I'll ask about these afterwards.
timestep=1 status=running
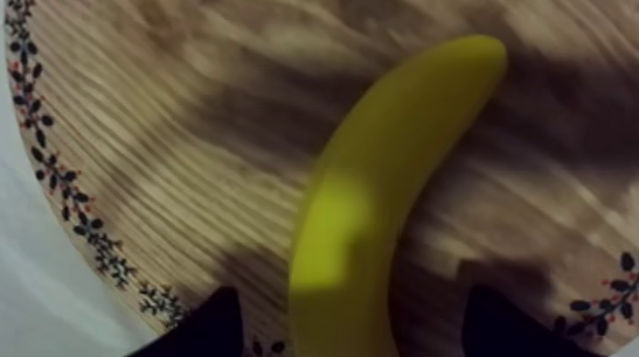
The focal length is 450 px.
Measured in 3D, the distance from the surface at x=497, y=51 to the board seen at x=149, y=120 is 143 mm.
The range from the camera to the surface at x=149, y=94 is 182 mm.
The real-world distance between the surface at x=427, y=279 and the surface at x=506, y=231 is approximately 39 mm.
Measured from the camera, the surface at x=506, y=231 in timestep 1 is 163 mm away.
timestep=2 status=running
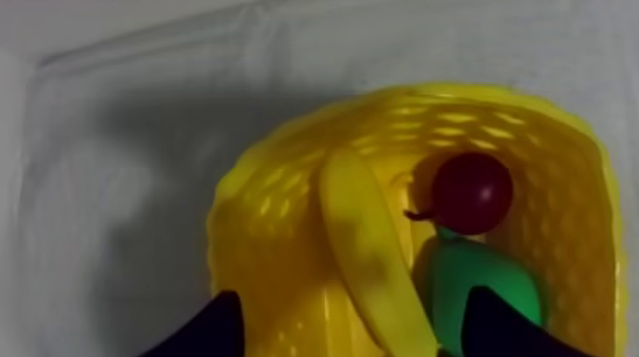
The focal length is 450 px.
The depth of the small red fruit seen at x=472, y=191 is 260 mm.
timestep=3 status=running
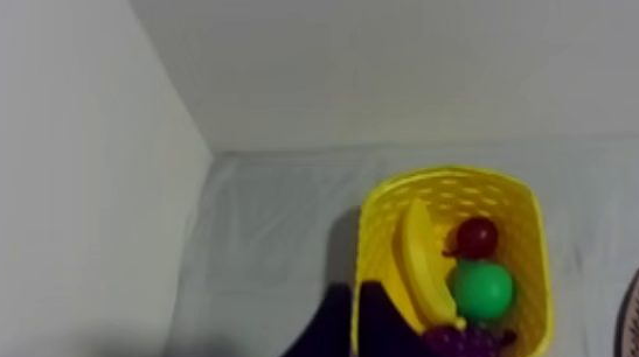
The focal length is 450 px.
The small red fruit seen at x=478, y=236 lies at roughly 494 mm from the camera.
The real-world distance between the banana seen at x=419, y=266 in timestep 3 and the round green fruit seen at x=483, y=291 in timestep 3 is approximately 78 mm.
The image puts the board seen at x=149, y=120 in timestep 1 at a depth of 187 mm.
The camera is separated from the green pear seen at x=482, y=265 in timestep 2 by 251 mm.
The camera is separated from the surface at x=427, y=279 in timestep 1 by 181 mm.
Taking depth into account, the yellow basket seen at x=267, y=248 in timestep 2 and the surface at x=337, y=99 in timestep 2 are 131 mm apart.
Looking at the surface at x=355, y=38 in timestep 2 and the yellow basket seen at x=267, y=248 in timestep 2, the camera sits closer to the yellow basket seen at x=267, y=248 in timestep 2.
